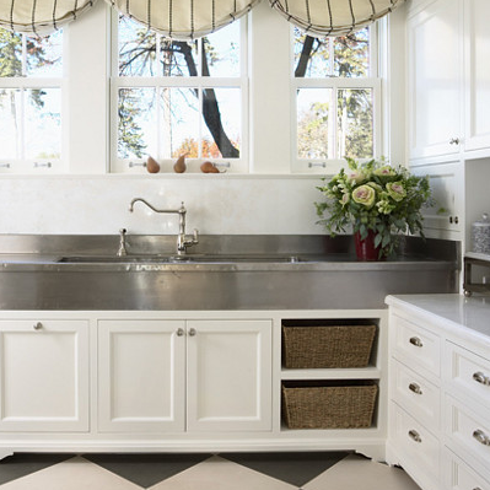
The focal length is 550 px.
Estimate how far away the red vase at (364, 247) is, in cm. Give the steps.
Edge pixels: (370, 229), (370, 261)
True span ≈ 15.7 cm
Apparent span = 261 − 229 = 32 px
Distance = focal length × true span ÷ apparent span = 550 × 15.7 ÷ 32 = 269.8 cm
